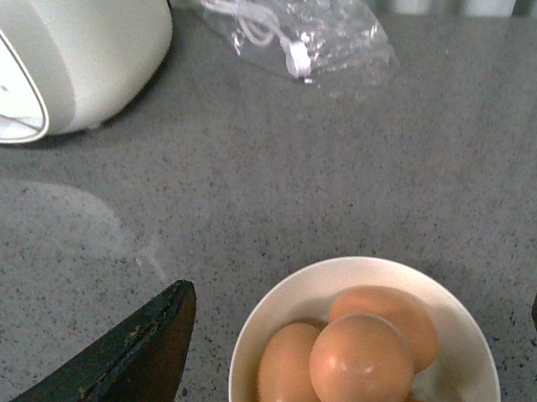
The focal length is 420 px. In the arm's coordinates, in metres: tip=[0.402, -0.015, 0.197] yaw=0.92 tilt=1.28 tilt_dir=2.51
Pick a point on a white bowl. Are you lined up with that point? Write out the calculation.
White bowl: at (460, 383)
Going straight down, the gripper lands at: (356, 392)
Offset right in the image ≈ 0.050 m
Offset up in the image ≈ 0.019 m
Image right, in the arm's axes = (cos(yaw), sin(yaw)) = (cos(0.92), sin(0.92)) = (0.606, 0.796)
Image up, in the arm's axes = (-sin(yaw), cos(yaw)) = (-0.796, 0.606)
Move = offset right · image right + offset up · image up = 0.050 · (0.606, 0.796) + 0.019 · (-0.796, 0.606) = (0.015, 0.051) m
Target = tip + move = (0.402, -0.015) + (0.015, 0.051) = (0.417, 0.036) m
Distance to move = √(0.015² + 0.051²) = 0.053 m
Lined up (within 0.02 m)? 0.053 ≥ 0.02, so no
